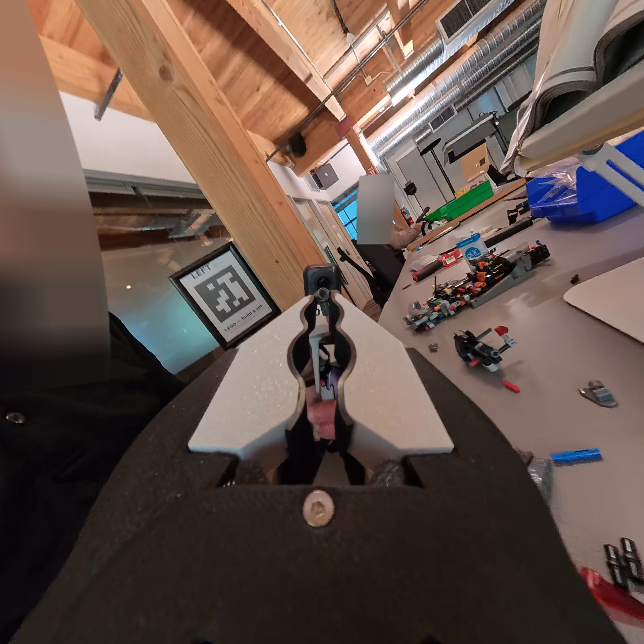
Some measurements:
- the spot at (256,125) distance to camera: 4.13 m.
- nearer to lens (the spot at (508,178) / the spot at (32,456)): The spot at (32,456).
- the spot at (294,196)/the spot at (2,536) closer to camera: The spot at (2,536).
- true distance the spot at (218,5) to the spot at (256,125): 1.77 m.
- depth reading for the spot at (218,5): 2.37 m.
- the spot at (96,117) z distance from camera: 2.07 m.
